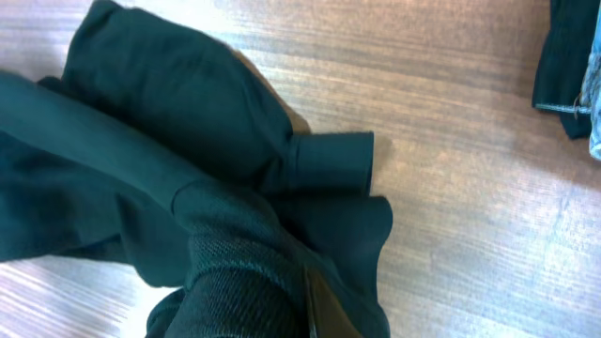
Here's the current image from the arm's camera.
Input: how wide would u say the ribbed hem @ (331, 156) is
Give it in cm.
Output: roughly 4.6 centimetres
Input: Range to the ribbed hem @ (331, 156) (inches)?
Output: roughly 9.9 inches
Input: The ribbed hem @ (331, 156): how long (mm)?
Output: roughly 68 millimetres
